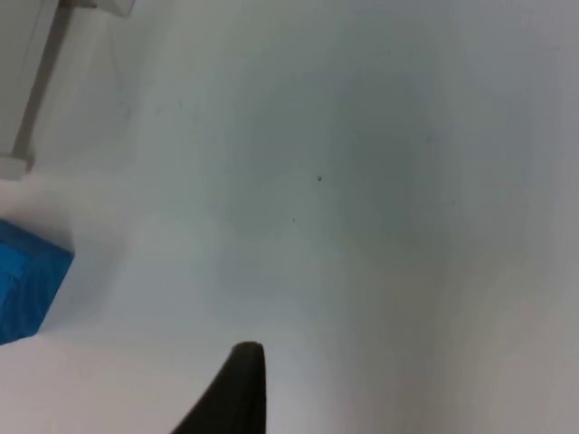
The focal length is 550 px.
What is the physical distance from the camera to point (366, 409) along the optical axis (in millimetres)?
300

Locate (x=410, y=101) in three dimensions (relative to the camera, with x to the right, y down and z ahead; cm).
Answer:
(6.9, -7.4, 31.3)

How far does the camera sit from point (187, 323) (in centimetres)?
30.7

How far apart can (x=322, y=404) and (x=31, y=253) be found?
169mm

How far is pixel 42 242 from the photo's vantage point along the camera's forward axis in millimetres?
305

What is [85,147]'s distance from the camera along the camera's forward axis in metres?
0.317

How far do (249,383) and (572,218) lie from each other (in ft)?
0.878

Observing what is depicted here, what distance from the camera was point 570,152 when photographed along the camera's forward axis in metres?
0.308

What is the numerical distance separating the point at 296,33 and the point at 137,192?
0.129 m

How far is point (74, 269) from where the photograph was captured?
31.1 cm

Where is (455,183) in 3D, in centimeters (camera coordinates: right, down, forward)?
(9.3, -2.8, 30.9)

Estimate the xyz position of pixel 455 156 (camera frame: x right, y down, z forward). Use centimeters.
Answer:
(9.3, -4.3, 31.0)

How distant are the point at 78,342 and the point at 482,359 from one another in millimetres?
222

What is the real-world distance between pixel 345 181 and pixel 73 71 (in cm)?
16.8

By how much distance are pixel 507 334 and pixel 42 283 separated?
24.7cm

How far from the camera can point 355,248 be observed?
0.307 meters

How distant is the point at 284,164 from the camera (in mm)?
312

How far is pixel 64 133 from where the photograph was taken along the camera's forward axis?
31.8 cm
